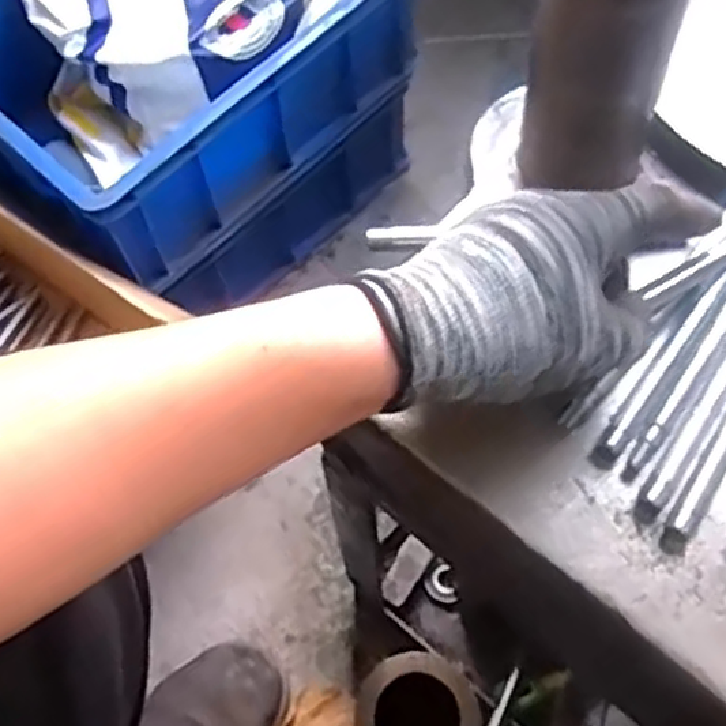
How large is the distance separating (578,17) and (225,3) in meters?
0.483

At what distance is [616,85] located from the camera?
1.387 feet

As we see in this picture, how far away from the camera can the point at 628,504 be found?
41.8 cm

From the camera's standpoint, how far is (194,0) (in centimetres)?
80.8

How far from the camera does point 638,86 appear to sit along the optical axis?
0.420m

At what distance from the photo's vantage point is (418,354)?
1.157ft

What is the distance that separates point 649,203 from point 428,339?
0.408 ft

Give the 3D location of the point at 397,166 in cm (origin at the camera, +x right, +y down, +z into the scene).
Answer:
(3.8, -22.0, 102.3)

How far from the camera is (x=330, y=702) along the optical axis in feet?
2.617

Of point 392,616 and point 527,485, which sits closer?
point 527,485

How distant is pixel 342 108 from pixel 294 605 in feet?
1.511

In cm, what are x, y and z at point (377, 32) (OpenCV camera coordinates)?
(1.4, -30.9, 84.6)

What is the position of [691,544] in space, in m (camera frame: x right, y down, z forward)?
(0.140, 0.076, 0.407)

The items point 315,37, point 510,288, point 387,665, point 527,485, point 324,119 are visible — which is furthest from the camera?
point 324,119

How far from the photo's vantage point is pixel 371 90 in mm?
888

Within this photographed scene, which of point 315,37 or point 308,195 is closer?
point 315,37

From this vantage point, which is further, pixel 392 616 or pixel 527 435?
pixel 392 616

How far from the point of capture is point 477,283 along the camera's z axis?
1.203ft

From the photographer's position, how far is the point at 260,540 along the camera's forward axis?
870 mm

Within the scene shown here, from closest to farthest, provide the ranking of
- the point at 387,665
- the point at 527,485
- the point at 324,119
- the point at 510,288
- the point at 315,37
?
1. the point at 510,288
2. the point at 527,485
3. the point at 387,665
4. the point at 315,37
5. the point at 324,119

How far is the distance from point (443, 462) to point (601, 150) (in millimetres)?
175

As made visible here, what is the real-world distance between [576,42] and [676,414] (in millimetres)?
174

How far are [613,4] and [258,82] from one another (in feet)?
1.401
